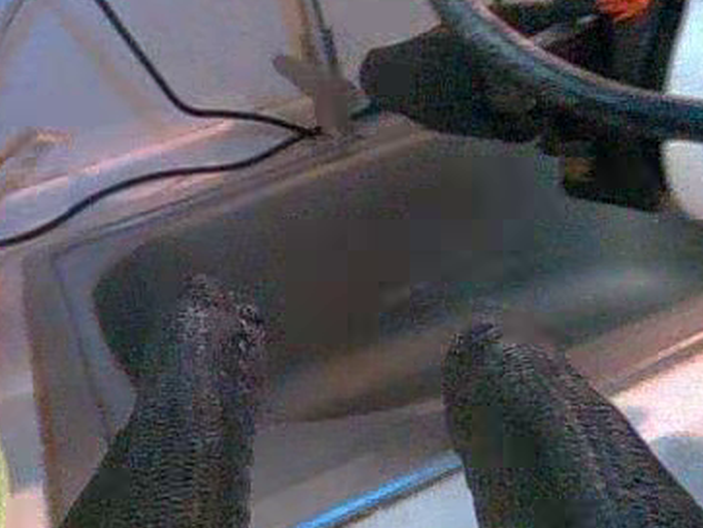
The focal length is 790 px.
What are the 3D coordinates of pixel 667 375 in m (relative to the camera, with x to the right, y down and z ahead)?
(0.086, 0.031, 0.219)

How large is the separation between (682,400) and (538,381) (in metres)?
0.14

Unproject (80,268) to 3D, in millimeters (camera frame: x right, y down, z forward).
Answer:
(-168, 4, 479)

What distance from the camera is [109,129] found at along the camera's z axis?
595mm

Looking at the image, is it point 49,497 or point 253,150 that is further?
point 253,150

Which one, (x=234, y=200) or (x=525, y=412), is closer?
(x=525, y=412)

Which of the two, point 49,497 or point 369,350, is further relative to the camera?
point 369,350

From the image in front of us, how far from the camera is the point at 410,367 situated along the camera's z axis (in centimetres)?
61.0

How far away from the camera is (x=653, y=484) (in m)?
0.07

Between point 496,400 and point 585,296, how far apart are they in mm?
589

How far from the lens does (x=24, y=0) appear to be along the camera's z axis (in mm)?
539

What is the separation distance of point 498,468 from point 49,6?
21.89 inches

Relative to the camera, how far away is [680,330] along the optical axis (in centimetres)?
23.2

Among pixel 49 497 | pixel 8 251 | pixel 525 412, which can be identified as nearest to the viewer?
pixel 525 412

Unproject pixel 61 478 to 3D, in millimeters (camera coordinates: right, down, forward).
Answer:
(-91, 68, 238)

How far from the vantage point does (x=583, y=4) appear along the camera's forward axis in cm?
19.1

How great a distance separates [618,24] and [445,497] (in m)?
0.12

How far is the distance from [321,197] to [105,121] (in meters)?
0.17

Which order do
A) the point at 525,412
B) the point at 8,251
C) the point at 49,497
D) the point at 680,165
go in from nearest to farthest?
the point at 525,412 < the point at 680,165 < the point at 49,497 < the point at 8,251

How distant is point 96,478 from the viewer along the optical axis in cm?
6.8

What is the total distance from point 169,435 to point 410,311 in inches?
21.94

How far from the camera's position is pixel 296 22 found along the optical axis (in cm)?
63.8

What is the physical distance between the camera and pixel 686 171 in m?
0.19
